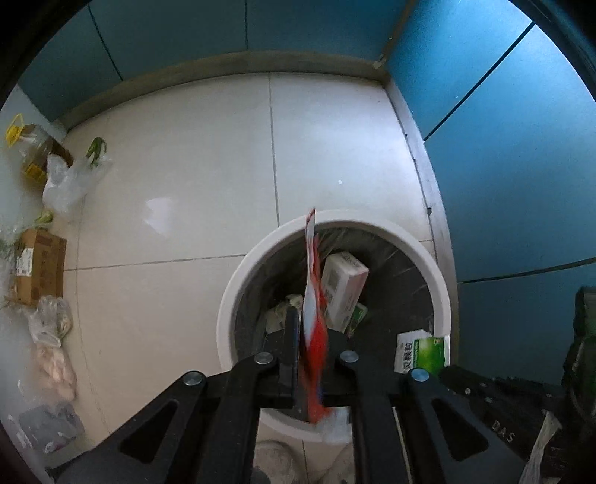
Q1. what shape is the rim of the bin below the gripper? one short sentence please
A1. the rim is round, like a ring.

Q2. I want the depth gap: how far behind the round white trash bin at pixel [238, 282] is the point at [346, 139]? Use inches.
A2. Roughly 12.6 inches farther from the camera.

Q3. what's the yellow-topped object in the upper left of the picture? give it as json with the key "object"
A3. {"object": "plastic bottle"}

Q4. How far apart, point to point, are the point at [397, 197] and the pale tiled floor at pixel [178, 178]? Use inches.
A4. 20.5 inches

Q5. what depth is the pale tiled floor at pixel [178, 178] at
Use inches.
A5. About 18.0 inches from the camera.

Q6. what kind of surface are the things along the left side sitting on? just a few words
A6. a pale, shiny tiled floor

